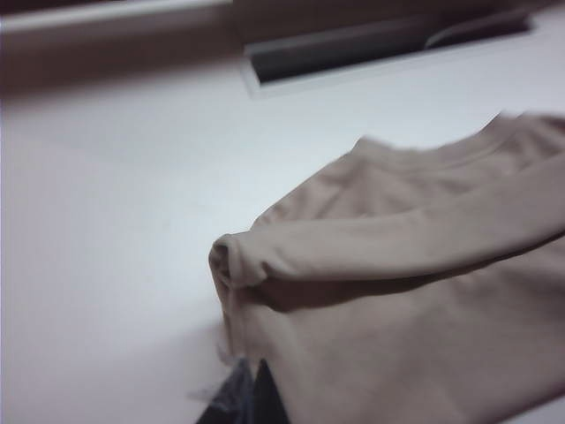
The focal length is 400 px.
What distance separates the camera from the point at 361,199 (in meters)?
0.362

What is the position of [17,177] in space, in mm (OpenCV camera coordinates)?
(-232, -31, 343)

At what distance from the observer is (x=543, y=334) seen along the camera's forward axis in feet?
1.039

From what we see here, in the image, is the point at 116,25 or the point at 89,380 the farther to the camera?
the point at 116,25

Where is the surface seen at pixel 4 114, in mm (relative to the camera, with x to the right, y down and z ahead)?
(-265, -92, 372)

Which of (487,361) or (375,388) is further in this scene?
(487,361)

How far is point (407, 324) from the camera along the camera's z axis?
11.63 inches

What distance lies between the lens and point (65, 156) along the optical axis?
0.357 m

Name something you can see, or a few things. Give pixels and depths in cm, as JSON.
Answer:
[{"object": "T-shirt", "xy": [397, 300], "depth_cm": 30.5}]

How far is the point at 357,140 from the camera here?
0.396 meters

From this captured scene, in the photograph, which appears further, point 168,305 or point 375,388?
point 168,305

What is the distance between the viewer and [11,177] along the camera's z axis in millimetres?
342

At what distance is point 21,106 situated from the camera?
1.242ft

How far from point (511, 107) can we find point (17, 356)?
507 millimetres

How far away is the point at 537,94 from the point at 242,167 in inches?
13.64

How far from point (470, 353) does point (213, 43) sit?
392mm

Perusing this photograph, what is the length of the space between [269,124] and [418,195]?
0.520ft

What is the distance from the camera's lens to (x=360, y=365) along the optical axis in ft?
0.899
